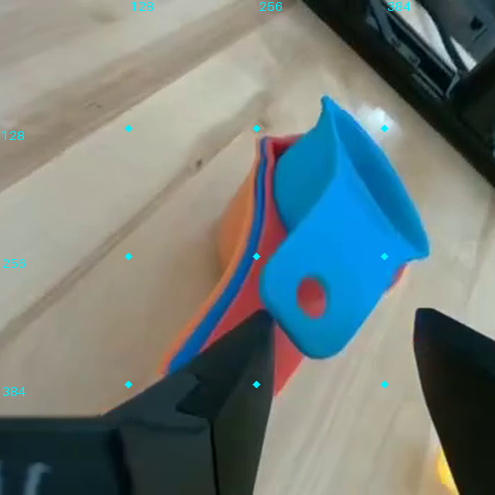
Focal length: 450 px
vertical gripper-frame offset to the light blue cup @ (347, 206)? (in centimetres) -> Up: 2.5 cm.
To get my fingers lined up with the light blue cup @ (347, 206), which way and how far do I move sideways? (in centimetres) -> Right: 0.2 cm.
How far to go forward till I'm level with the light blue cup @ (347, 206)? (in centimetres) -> 1.9 cm.
